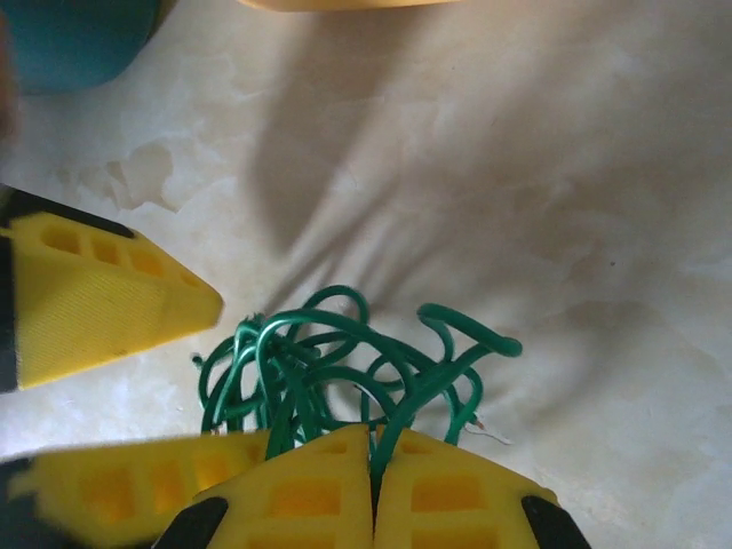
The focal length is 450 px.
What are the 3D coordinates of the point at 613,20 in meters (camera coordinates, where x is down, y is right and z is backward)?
(-0.063, 0.061, -0.109)

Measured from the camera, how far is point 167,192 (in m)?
0.179

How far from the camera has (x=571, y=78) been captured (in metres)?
0.114

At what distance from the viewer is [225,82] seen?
0.161 metres

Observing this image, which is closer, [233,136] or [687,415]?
[687,415]

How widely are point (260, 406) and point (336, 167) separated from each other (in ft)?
0.267

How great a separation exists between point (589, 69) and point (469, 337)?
0.253 ft

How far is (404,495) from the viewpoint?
65 millimetres

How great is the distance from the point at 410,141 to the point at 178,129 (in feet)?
0.313

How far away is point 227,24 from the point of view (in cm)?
15.9

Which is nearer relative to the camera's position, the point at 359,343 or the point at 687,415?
the point at 687,415

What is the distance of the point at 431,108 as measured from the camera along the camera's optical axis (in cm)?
13.0

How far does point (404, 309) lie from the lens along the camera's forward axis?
0.140m

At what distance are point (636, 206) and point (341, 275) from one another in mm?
86

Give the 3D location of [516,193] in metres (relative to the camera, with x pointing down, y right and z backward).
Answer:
(-0.023, 0.041, -0.123)

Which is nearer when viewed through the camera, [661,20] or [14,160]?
[661,20]

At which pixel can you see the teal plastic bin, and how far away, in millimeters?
(69, 40), 148 millimeters

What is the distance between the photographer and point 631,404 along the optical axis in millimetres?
115
